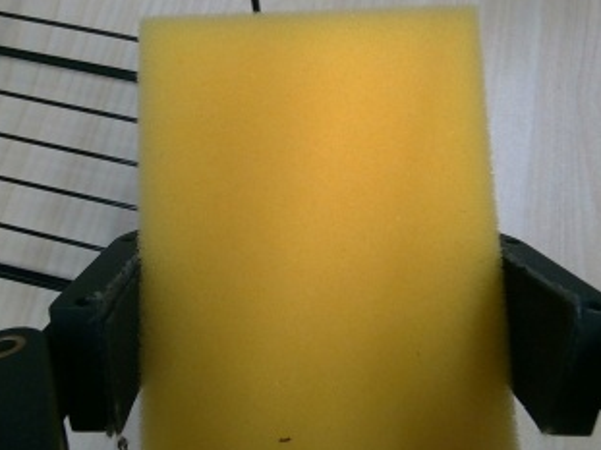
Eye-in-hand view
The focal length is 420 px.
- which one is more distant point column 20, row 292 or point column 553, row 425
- point column 20, row 292
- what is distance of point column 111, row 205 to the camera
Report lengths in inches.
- 7.6 inches
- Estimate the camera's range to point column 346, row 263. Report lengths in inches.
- 2.9 inches
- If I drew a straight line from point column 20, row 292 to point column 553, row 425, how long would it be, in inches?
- 8.0 inches
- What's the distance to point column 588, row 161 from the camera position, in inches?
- 8.2 inches
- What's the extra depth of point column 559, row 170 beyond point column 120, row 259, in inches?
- 5.1 inches
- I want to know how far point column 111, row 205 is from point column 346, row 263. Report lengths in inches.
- 6.1 inches
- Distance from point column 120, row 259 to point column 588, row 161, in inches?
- 8.6 inches
